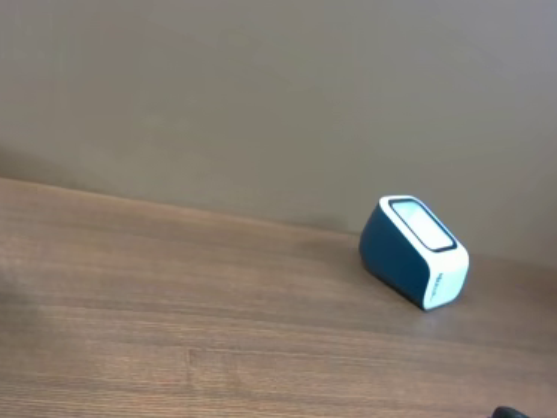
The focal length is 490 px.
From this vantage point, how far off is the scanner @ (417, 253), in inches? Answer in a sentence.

From the viewpoint of this photo, the scanner @ (417, 253) is 20.8 inches away.

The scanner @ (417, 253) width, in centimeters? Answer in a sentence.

The span of the scanner @ (417, 253) from edge to edge is 13.2 centimeters.

